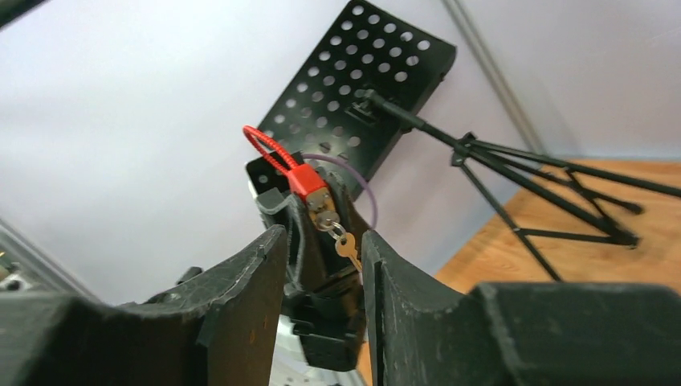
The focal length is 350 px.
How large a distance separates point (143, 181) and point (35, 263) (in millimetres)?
233

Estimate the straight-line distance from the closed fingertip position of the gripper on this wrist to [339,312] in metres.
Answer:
0.216

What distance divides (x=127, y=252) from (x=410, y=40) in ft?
2.430

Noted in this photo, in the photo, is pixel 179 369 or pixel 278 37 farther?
pixel 278 37

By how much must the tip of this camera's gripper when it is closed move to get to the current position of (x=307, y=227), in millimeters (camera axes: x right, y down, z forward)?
(-12, 4, 57)

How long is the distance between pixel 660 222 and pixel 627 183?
0.184m

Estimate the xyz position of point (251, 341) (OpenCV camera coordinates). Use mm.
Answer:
(-22, 39, 89)

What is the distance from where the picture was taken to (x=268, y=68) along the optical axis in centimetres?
73.5

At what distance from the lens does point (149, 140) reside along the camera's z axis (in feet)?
2.268

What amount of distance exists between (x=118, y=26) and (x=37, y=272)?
1.584 feet

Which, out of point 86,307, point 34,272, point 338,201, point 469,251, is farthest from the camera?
point 469,251

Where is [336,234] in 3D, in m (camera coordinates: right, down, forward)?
(0.000, 0.027, 0.212)

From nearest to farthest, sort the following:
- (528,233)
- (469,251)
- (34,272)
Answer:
(528,233), (34,272), (469,251)

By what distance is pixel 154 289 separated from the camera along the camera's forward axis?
2.393ft

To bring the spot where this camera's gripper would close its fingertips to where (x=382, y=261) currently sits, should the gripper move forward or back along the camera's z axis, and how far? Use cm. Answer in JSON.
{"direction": "back", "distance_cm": 5.0}

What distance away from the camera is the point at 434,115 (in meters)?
0.849

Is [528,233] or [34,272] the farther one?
[34,272]

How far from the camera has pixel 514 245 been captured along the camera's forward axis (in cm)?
72.8

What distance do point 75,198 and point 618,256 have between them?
0.984 metres

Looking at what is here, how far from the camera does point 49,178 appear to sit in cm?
65.2

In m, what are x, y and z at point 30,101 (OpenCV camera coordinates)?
(-0.565, -0.164, 0.629)

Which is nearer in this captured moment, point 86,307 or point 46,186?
point 86,307

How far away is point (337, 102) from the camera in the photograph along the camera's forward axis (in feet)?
2.401

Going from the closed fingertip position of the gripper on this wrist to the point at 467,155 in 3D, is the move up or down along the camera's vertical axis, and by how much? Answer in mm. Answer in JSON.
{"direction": "up", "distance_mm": 80}

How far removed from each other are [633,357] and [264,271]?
88 mm

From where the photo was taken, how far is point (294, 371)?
495 mm

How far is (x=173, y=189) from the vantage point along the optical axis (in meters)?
0.715
